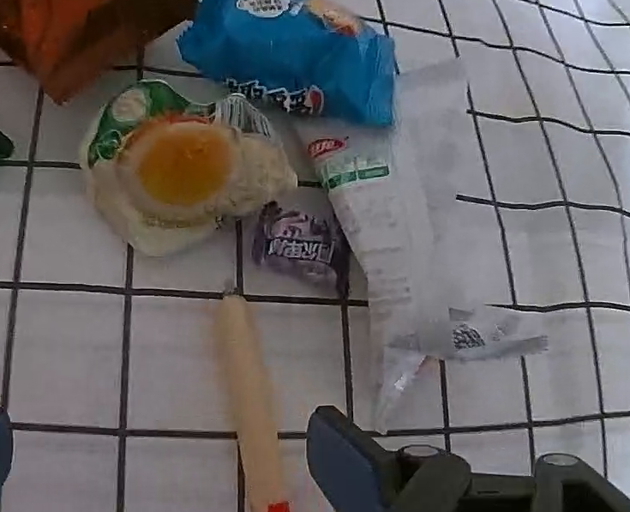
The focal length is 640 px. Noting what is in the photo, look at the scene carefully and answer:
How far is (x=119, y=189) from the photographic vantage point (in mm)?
201

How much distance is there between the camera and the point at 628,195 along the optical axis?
1.002 ft

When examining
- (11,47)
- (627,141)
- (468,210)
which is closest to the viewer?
(11,47)

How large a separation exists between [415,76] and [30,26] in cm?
14.6

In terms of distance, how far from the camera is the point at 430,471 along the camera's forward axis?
0.095m

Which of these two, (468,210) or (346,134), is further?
(468,210)

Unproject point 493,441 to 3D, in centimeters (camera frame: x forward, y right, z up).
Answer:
(23.0, 7.0, -6.8)

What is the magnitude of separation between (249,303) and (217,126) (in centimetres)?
6.1

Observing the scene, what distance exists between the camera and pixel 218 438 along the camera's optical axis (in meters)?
0.198

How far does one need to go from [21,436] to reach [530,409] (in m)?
0.187

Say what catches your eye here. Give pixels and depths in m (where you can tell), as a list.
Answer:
- egg-print pack [186,164]: 0.198 m
- blue bag [286,43]: 0.225 m
- sausage stick [250,411]: 0.199 m
- brown bag [57,3]: 0.191 m
- clear wrapper [404,216]
- purple candy [298,241]: 0.223 m

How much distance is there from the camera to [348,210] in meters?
0.216

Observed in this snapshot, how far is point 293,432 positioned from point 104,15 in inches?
6.10

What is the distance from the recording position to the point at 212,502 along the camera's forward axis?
0.622 feet

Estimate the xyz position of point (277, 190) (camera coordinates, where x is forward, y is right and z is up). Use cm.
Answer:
(21.3, -1.2, 2.2)

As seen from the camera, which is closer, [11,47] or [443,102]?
[11,47]

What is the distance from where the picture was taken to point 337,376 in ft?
0.722

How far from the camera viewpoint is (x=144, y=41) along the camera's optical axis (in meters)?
0.229
